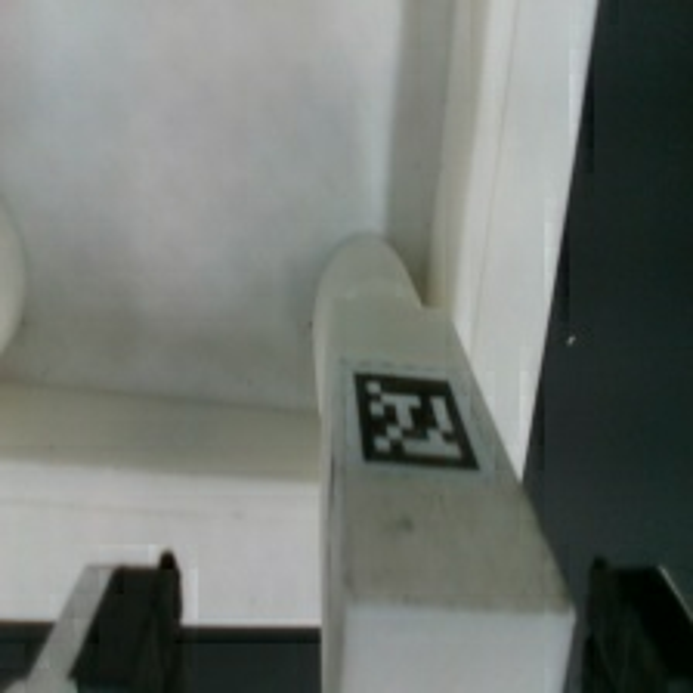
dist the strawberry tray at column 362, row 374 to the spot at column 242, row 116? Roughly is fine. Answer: Not in this picture
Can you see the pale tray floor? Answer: Yes
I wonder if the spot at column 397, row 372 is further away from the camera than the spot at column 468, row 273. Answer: No
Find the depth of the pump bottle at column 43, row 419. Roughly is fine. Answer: No pump bottle in view
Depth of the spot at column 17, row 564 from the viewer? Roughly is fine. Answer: 13 cm
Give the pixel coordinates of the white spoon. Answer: Not found
